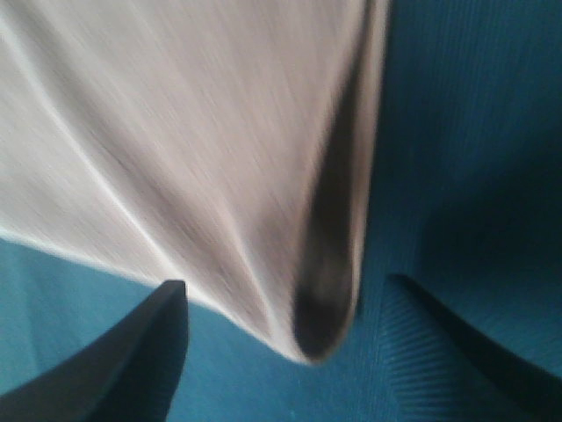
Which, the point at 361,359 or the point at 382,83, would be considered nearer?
the point at 382,83

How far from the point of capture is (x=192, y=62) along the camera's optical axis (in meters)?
0.139

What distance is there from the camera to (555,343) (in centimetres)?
11.8

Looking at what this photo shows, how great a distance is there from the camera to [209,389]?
18.9 centimetres

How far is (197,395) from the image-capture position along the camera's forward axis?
0.195 metres

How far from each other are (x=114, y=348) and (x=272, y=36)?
8.8 centimetres

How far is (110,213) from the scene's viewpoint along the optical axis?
174mm

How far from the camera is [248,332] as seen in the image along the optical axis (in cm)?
16.5

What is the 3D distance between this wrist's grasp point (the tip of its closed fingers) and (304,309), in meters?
0.030

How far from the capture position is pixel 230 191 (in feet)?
0.489

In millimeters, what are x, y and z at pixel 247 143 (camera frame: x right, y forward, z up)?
(-11, 140, 17)

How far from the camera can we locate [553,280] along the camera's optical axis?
0.372ft

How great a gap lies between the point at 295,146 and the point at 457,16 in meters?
0.054

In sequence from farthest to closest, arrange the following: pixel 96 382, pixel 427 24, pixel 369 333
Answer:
pixel 369 333, pixel 427 24, pixel 96 382

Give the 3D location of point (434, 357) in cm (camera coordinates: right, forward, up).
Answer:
(3.0, 8.7, -3.2)

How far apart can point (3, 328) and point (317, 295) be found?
21.6 centimetres

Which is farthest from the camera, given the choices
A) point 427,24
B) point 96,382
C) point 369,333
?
point 369,333

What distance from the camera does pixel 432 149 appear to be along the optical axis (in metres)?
0.116

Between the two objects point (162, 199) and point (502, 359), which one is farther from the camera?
point (162, 199)

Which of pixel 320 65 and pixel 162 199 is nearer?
pixel 320 65

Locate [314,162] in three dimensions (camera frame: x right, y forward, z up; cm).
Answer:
(1.0, 13.0, 1.0)

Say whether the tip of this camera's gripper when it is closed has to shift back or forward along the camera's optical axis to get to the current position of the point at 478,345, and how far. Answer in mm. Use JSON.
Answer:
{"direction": "back", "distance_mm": 38}

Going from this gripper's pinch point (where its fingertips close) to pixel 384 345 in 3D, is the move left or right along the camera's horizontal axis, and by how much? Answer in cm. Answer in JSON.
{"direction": "right", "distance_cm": 2.7}

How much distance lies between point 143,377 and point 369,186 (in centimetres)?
7.7

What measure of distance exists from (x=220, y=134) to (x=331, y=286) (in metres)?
0.061

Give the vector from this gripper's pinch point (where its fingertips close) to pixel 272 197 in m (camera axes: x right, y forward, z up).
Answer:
(-0.003, 0.021, 0.031)
